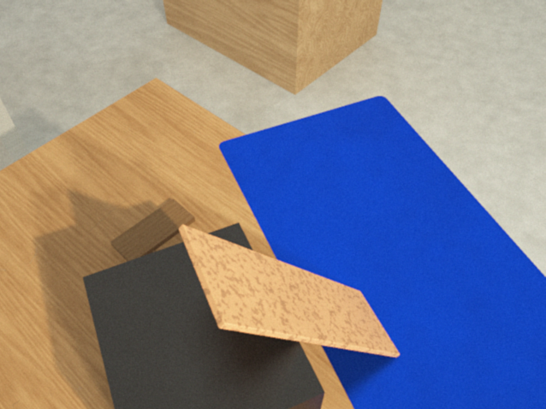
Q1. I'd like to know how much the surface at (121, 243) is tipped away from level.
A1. 0°.

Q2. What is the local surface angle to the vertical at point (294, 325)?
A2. 38°.

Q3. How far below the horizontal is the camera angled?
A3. 51°.

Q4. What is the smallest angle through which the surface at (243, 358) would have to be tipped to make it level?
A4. 0°.

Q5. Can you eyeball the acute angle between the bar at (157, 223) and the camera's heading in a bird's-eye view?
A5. 45°.

